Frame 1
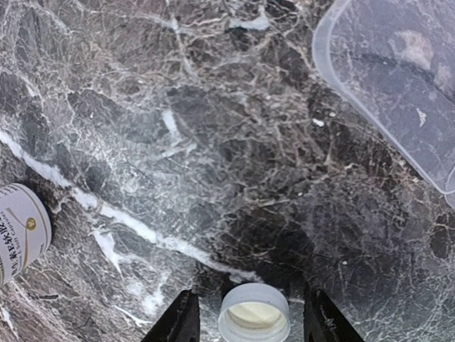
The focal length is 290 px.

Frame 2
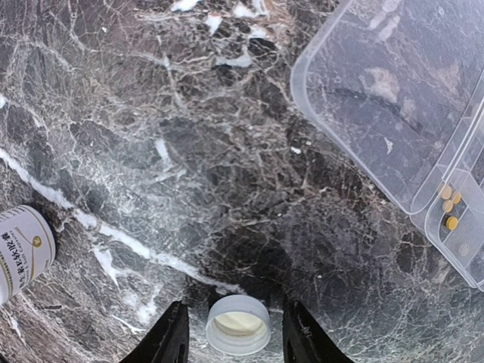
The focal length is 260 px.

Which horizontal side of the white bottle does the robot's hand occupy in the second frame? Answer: Right
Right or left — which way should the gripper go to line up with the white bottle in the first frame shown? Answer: Left
